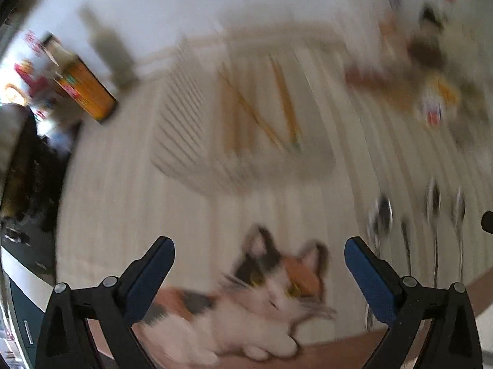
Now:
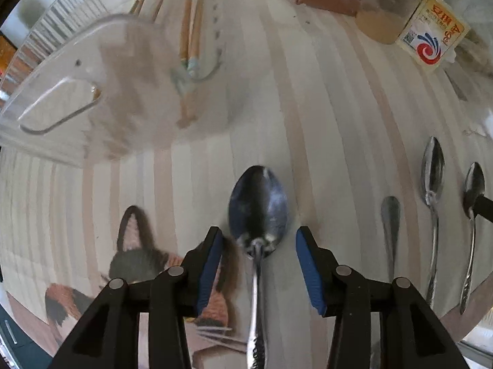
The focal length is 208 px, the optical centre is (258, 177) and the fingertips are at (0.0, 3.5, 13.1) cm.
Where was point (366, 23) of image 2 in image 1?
[392, 101]
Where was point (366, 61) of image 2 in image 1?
[392, 131]
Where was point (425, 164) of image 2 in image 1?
[427, 197]
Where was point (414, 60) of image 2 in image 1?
[423, 125]
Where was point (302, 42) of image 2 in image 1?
[355, 122]
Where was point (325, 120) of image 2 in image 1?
[370, 175]
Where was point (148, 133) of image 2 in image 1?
[268, 179]
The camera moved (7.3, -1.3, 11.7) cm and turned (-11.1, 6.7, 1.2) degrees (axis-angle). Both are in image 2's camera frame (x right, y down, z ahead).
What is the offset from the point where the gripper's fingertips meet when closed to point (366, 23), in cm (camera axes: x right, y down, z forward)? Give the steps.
Match in image 1: (392, 101)
Lens distortion: too large to triangulate
Depth ~ 15.6 cm
Right of the camera ~ 11.8 cm
Down from the camera ~ -16.9 cm
Offset = (right, down, depth) - fingertips = (11.8, -16.9, 15.6) - (0.0, 3.5, 13.1) = (11.8, -20.4, 2.5) cm
If I closed now, would that point be between the fingertips? no
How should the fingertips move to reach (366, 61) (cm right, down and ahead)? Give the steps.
Match in image 1: (392, 131)
Lens distortion: too large to triangulate
Depth ~ 16.7 cm
Right of the camera ~ 11.1 cm
Down from the camera ~ -11.9 cm
Offset = (right, down, depth) - fingertips = (11.1, -11.9, 16.7) - (0.0, 3.5, 13.1) = (11.1, -15.4, 3.6) cm
If I closed now, would that point be between the fingertips? no
